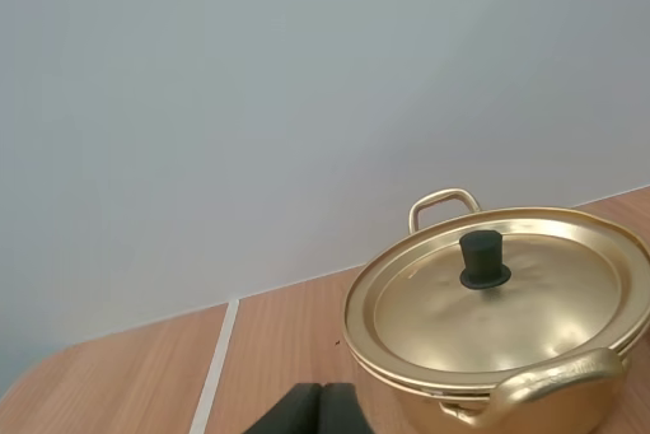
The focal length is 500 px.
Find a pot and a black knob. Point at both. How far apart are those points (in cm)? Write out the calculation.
Pot: at (501, 320), depth ~ 23.8 cm
Black knob: at (482, 246), depth ~ 25.3 cm
Gap across the image ~ 3.7 cm
Depth gap = 25.3 - 23.8 = 1.5 cm
Distance = sqrt(gap across the image**2 + depth gap**2) = sqrt(3.7**2 + 1.5**2) = 4.0 cm
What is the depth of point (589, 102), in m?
0.43
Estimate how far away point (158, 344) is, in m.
0.46
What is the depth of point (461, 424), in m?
0.23
